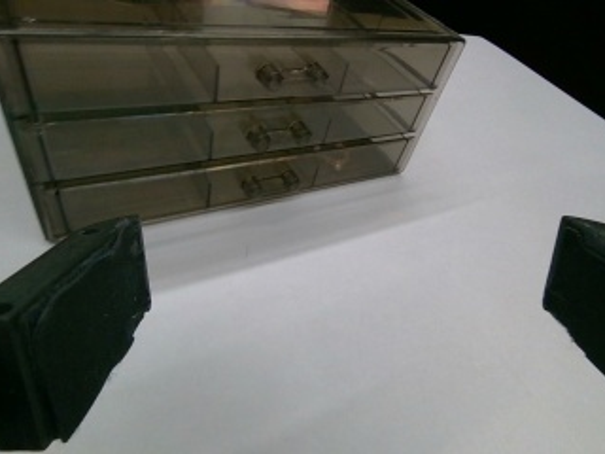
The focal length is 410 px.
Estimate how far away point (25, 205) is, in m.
0.212
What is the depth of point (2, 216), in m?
0.204
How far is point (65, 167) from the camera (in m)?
0.177
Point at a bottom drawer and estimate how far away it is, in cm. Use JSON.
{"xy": [171, 193], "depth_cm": 21.7}
